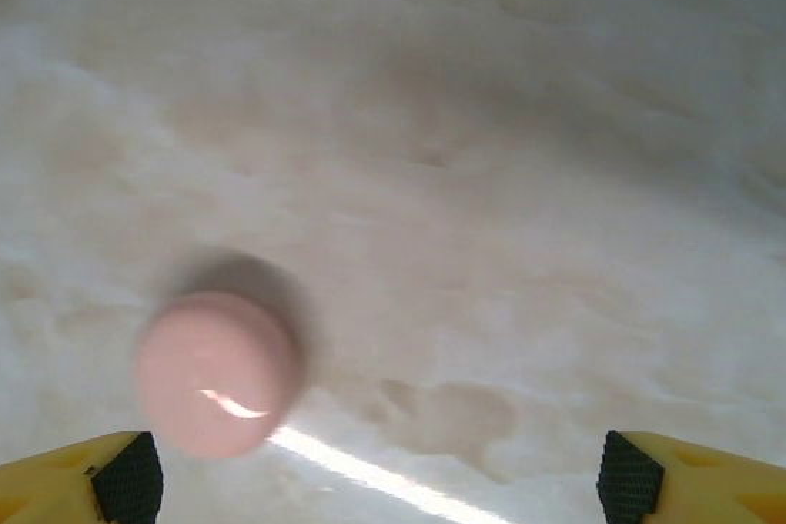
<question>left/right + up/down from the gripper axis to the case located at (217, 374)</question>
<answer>The sideways and vertical offset from the gripper's axis to the case located at (217, 374) is 0.047 meters left and 0.032 meters down.</answer>
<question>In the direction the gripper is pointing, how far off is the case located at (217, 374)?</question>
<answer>Only counting the approach direction, the case located at (217, 374) is forward of the fingertip plane by 0.063 meters.</answer>
